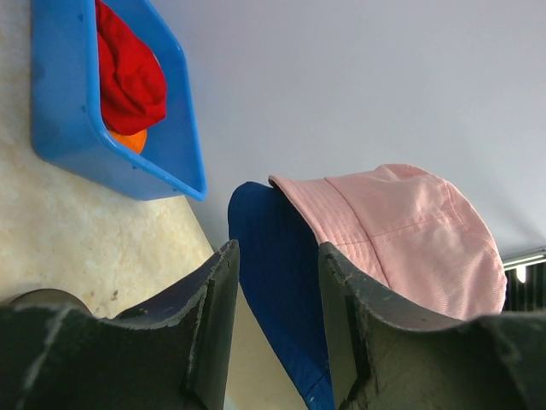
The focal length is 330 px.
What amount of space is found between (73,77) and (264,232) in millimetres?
345

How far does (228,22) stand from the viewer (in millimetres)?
730

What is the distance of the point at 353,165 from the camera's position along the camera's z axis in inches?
34.70

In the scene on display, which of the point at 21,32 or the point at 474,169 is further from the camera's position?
the point at 474,169

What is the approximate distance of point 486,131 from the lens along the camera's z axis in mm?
830

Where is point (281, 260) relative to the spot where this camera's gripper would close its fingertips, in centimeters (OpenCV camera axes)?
(0.2, 2.1, 9.9)

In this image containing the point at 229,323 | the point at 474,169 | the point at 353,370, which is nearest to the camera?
the point at 353,370

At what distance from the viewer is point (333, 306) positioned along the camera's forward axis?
0.099m

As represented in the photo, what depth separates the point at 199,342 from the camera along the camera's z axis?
0.237 feet

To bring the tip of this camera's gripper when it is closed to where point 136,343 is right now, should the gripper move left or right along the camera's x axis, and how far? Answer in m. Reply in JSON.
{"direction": "left", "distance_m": 0.021}

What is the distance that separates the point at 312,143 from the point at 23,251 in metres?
0.644

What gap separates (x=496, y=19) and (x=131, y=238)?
873 mm

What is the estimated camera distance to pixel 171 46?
0.739 m

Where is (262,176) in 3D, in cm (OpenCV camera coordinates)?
(-4.1, -7.9, 90.1)

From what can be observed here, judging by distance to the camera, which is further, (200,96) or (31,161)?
(200,96)

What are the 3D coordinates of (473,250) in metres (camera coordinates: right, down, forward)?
(0.140, 0.032, 0.236)

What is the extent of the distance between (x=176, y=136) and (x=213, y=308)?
0.658 meters

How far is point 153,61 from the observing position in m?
0.669

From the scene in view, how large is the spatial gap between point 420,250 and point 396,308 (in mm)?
177

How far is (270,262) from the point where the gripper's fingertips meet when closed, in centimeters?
10.0

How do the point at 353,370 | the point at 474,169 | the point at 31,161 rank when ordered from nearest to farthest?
the point at 353,370, the point at 31,161, the point at 474,169

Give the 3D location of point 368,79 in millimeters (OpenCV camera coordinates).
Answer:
(214, -294, 776)

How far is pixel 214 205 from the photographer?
0.946 m

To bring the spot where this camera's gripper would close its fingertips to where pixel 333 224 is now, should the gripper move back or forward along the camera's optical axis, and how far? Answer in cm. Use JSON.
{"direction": "forward", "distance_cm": 8.6}

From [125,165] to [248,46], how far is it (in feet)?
1.448

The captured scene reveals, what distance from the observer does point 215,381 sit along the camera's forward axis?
90 millimetres

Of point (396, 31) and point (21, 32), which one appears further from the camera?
point (396, 31)
